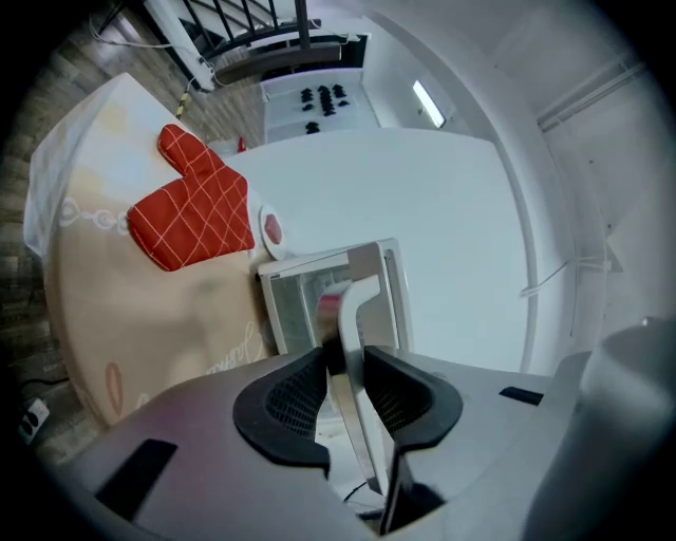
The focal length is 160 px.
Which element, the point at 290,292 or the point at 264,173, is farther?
the point at 264,173

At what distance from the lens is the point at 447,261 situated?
619 mm

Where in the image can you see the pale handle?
[350,314]

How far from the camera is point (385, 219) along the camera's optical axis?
60.6cm

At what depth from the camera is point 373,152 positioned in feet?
1.965

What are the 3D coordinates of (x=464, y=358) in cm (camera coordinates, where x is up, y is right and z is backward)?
(-45.7, 63.3, -63.9)

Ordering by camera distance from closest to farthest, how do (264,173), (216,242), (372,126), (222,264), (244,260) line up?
(216,242), (222,264), (244,260), (264,173), (372,126)

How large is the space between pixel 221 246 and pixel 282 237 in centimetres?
24.7

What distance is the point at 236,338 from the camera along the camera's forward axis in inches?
7.20

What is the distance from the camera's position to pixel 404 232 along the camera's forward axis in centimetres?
61.0

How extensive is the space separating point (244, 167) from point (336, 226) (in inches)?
19.94

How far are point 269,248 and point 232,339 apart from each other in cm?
21.3

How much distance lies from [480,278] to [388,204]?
570mm

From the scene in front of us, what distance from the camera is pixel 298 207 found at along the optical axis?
59.1cm

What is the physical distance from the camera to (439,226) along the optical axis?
61.4 centimetres

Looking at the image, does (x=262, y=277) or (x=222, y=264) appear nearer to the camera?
(x=222, y=264)

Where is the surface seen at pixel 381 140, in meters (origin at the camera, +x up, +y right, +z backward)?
(0.596, 0.185, -0.599)

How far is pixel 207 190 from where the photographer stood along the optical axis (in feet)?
0.488
